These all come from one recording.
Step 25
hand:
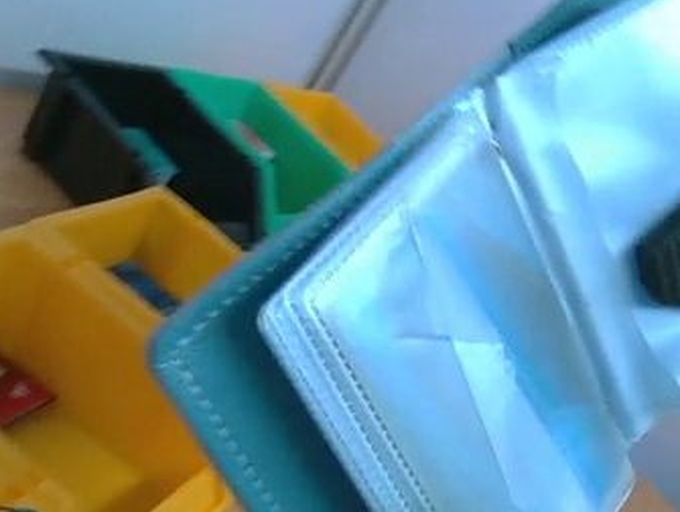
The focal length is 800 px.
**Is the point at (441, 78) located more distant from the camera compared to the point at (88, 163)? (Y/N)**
Y

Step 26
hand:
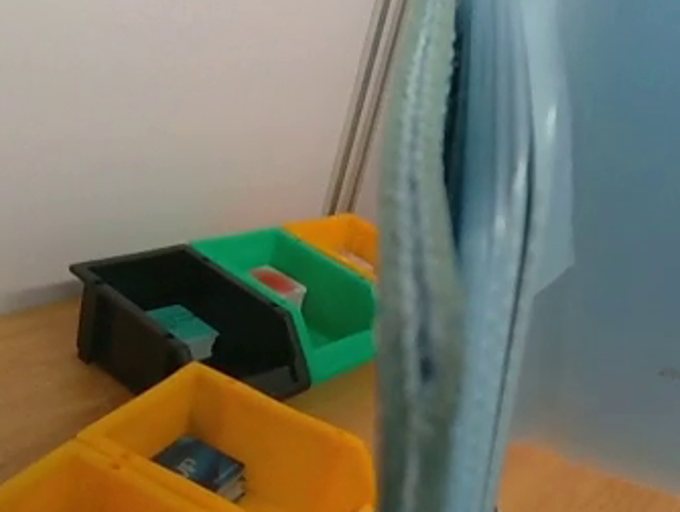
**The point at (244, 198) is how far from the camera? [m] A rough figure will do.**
approx. 0.90 m

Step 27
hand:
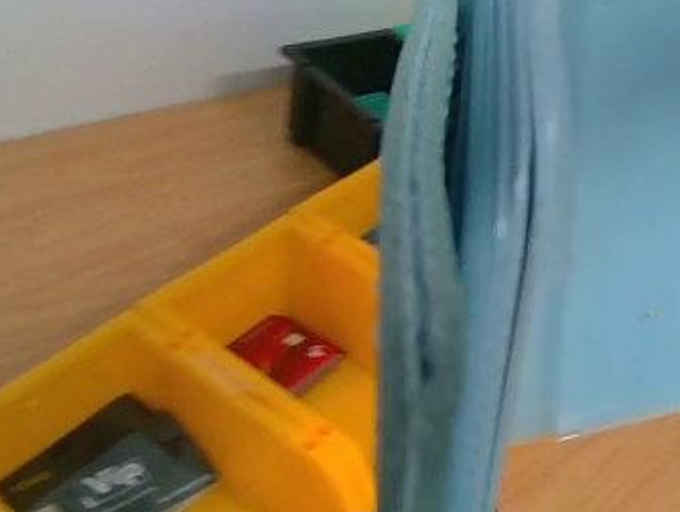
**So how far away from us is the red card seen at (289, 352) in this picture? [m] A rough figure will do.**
approx. 0.49 m

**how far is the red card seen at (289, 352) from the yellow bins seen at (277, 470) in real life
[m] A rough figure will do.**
approx. 0.12 m

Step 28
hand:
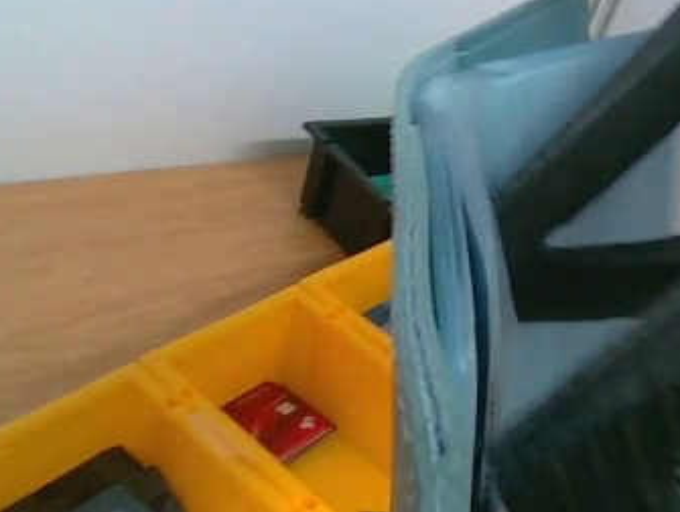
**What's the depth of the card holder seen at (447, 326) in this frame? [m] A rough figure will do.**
approx. 0.08 m

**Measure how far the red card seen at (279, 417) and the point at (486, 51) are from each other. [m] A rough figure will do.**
approx. 0.40 m

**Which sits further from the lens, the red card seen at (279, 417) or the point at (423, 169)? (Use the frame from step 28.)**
the red card seen at (279, 417)

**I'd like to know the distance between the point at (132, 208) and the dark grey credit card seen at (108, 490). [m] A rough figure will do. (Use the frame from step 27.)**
approx. 0.27 m

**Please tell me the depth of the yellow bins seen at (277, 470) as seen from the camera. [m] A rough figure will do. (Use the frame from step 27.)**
approx. 0.38 m

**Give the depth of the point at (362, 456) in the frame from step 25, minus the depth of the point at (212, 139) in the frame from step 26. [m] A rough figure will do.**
-0.70 m

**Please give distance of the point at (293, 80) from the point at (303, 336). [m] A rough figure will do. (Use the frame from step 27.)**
approx. 0.25 m

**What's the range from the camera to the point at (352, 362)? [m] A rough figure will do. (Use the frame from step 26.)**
approx. 0.74 m

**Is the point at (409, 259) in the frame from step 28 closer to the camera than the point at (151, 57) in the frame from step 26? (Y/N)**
Y

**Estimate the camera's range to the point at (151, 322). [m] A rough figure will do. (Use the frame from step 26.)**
approx. 0.62 m

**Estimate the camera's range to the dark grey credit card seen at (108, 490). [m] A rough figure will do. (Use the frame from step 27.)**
approx. 0.38 m

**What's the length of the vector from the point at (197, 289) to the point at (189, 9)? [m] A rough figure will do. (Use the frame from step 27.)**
approx. 0.33 m

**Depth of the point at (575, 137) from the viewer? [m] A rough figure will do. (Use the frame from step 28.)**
approx. 0.12 m

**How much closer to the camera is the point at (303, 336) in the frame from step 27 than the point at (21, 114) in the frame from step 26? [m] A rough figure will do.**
0.16 m

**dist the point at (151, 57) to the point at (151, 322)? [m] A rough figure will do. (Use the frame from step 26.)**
approx. 0.25 m

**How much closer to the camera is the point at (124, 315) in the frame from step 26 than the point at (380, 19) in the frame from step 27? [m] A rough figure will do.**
0.17 m

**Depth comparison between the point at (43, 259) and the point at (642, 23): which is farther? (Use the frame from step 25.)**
the point at (43, 259)

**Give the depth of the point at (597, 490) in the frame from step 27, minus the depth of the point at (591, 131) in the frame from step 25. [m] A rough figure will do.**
0.30 m

